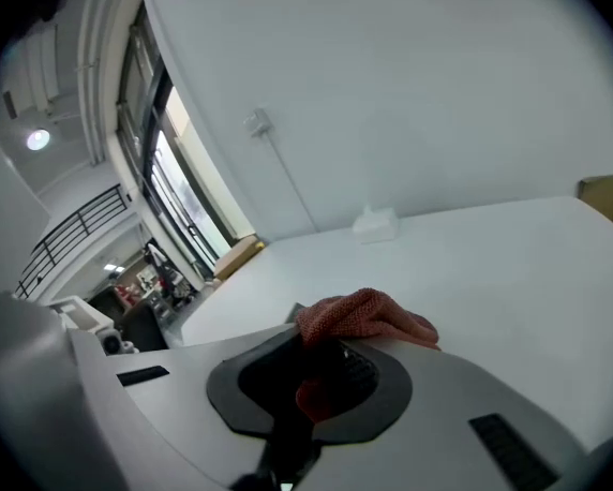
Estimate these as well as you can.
From where this photo was taken, how far away is the surface at 387,194? In centimetres, please. Format: JSON
Answer:
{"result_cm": 47}
Between the surface at 387,194 and the surface at 173,250, what's the distance? In centimetres, please. Format: JSON
Answer:
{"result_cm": 410}
Tell me the depth offset from the surface at 347,291 to the surface at 331,124. In centimetres, please. Format: JSON
Answer:
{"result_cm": 12}
Estimate the camera's range to the surface at 185,194. In centimetres, please. Format: JSON
Answer:
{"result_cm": 174}
Out of the surface at 338,224 and the surface at 309,139, which is closer in? Format: JSON
Answer:
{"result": "surface at 309,139"}
Camera-to-surface at 173,250 range? In centimetres, please. Format: JSON
Answer:
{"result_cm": 302}
